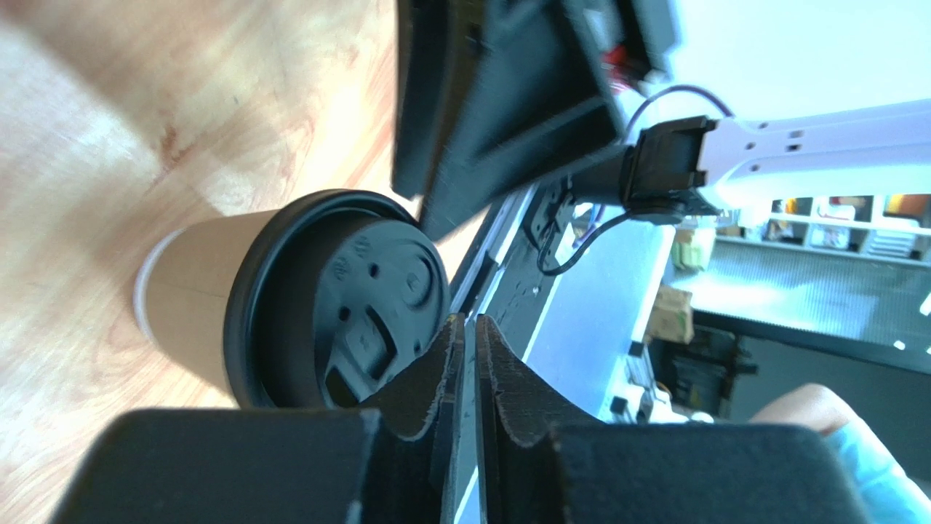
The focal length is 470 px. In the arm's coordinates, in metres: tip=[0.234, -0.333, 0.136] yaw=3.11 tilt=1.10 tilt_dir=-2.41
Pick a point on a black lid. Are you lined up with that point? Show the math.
Black lid: pixel (349, 306)
Spot straight below the gripper: (409, 311)
Offset right in the image ≈ -0.027 m
Offset up in the image ≈ 0.009 m
Image right, in the arm's axes = (cos(yaw), sin(yaw)) = (cos(3.11), sin(3.11)) = (-1.000, 0.032)
Image up, in the arm's axes = (-sin(yaw), cos(yaw)) = (-0.032, -1.000)
Move = offset right * image right + offset up * image up = -0.027 * (-1.000, 0.032) + 0.009 * (-0.032, -1.000) = (0.027, -0.010) m
Goal = tip + move = (0.234, -0.333) + (0.027, -0.010) = (0.261, -0.343) m
Length of the move = sqrt(0.027^2 + (-0.010)^2) = 0.029 m
Lined up (within 0.02 m)? 0.029 >= 0.02, so no
